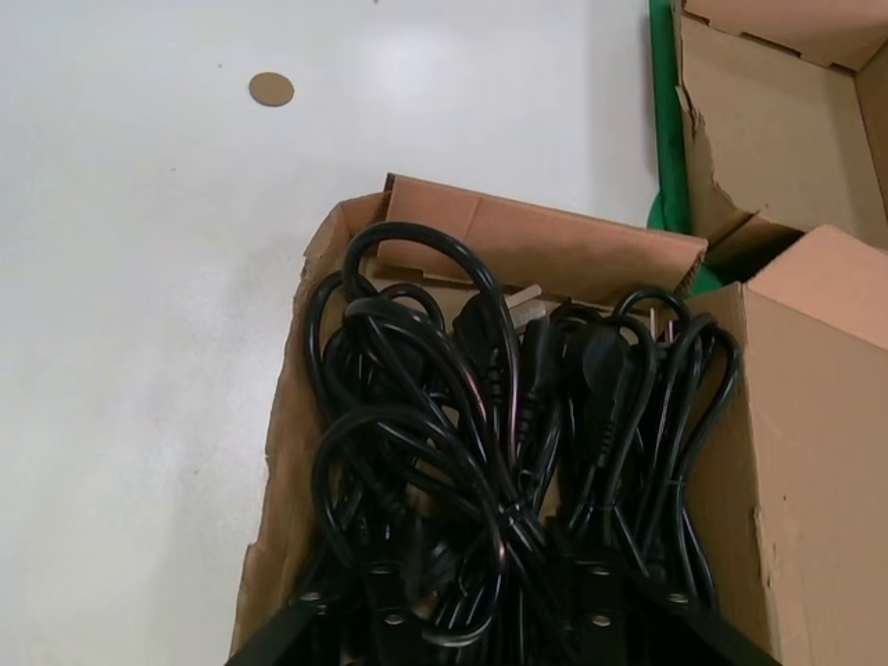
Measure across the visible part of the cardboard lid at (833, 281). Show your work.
True size ≈ 5.0 cm
Edge pixels: (817, 318), (852, 238)
Apparent size = √((852 − 817)² + (318 − 238)²) = 87 px
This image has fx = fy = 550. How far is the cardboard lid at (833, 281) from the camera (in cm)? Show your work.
Depth = focal length × true size / apparent size = 550 × 5.0 / 87 = 31.6 cm
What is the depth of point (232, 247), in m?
0.287
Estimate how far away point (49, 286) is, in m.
0.259
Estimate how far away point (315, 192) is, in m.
0.310
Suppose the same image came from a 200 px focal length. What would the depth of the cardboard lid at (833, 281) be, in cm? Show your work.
Depth = focal length × true size / apparent size = 200 × 5.0 / 87 = 11.5 cm
